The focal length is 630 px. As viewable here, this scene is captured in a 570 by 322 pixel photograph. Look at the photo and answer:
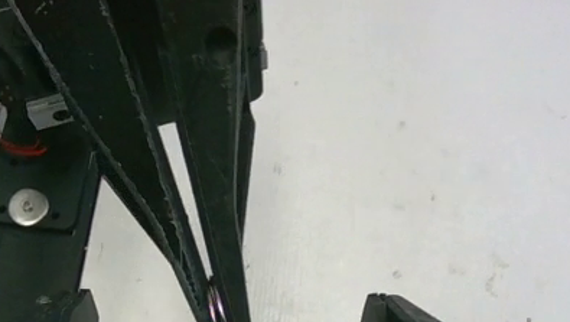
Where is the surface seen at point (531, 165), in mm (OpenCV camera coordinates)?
(213, 5, 561)

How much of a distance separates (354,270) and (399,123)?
143 mm

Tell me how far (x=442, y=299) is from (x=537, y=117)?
0.20m

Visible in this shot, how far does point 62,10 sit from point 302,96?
423 millimetres

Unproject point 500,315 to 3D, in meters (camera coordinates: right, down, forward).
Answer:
(0.167, 0.121, 0.490)

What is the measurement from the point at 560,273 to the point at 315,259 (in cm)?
20.3

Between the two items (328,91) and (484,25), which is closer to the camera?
(328,91)

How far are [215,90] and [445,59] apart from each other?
1.580ft

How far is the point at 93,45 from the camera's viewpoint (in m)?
0.14

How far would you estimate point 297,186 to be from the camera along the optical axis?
0.51m

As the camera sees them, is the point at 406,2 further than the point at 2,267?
Yes

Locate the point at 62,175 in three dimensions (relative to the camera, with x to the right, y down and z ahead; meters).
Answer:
(-0.171, 0.011, 0.474)

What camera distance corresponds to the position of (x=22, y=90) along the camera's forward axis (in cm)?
38.0

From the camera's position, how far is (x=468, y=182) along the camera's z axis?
0.54 metres

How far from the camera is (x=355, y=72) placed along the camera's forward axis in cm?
57.5

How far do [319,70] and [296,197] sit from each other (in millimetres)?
127

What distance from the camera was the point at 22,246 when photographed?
1.463ft

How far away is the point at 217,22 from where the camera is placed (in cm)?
14.6

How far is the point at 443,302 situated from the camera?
487mm

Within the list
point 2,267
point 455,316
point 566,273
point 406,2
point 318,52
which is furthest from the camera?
point 406,2

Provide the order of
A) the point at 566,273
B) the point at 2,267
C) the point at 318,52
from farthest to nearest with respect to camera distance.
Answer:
1. the point at 318,52
2. the point at 566,273
3. the point at 2,267

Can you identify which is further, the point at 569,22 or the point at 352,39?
the point at 569,22

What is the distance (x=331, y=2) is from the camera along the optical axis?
1.994 ft
